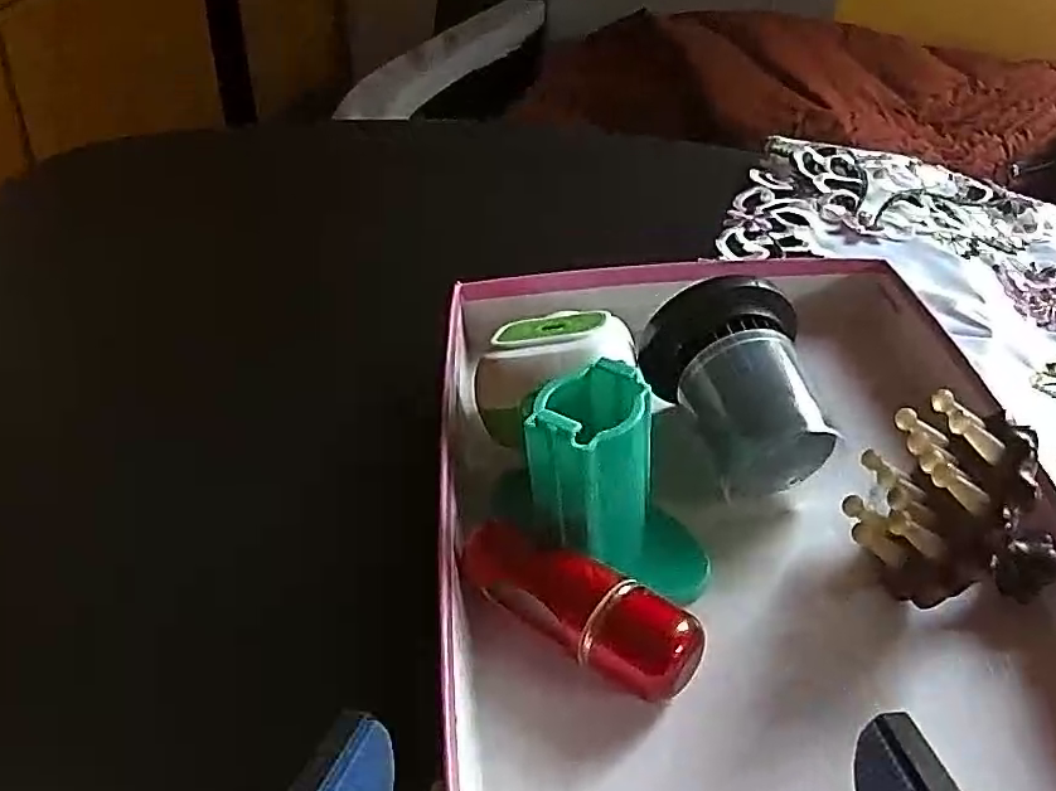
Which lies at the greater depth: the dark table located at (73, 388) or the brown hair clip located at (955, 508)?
dark table
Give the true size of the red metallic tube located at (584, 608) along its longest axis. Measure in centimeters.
7.6
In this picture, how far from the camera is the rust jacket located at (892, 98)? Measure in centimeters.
67.6
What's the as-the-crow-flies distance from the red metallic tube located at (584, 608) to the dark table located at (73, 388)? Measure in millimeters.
287
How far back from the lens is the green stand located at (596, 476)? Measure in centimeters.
20.5
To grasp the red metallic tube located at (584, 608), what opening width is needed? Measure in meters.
0.025
